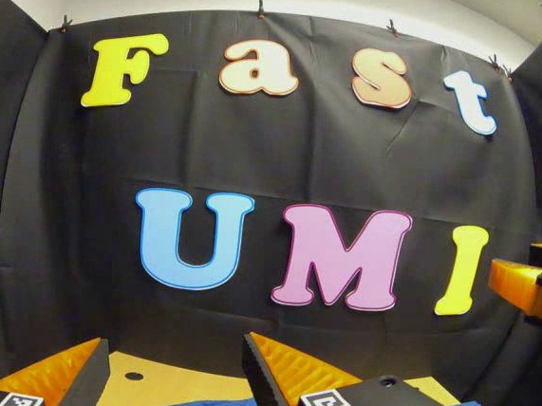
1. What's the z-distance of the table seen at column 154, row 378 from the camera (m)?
approx. 0.689 m
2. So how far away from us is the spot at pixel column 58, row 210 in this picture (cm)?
approx. 82.4 cm
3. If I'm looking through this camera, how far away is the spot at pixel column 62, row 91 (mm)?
approx. 826 mm
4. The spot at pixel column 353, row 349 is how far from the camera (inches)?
approx. 30.9 in
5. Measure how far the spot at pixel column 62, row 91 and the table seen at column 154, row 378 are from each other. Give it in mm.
approx. 1142 mm
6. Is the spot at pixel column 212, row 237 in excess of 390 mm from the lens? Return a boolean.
true
